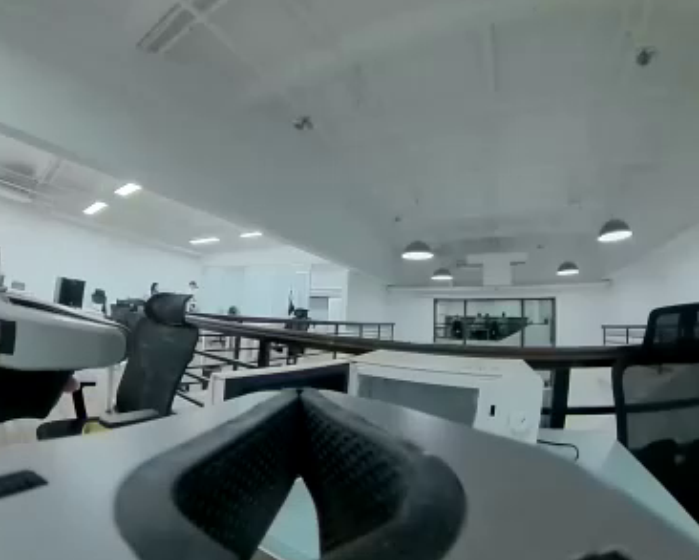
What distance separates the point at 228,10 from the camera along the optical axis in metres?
1.674

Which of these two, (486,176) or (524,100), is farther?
(486,176)

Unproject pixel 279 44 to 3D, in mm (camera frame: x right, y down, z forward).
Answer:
(-606, -2215, 2141)

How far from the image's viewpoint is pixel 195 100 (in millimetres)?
2293

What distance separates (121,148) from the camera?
1846mm

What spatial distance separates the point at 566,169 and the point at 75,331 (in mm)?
5390

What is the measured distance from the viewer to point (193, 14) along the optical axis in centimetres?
147.4

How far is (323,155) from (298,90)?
4.287 feet

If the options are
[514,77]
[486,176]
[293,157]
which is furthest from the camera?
[486,176]

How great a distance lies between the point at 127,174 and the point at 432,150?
376.7 cm

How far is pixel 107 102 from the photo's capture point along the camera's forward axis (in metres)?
1.623

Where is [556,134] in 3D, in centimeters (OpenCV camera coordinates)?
(282.8, -183.4, 319.3)

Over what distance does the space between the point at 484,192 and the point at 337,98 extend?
10.133 ft

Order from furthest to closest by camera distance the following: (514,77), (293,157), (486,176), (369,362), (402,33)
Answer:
(486,176) → (293,157) → (514,77) → (402,33) → (369,362)

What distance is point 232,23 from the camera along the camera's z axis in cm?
181.7

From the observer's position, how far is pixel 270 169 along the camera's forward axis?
3286 millimetres

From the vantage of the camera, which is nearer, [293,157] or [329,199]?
[293,157]

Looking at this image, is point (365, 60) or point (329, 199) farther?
point (329, 199)

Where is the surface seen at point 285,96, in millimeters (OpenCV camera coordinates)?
(-689, -2080, 2815)

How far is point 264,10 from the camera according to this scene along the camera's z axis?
175.0 centimetres

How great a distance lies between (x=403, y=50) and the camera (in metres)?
2.302

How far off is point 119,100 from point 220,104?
42.61 inches

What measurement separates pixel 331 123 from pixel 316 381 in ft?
11.548
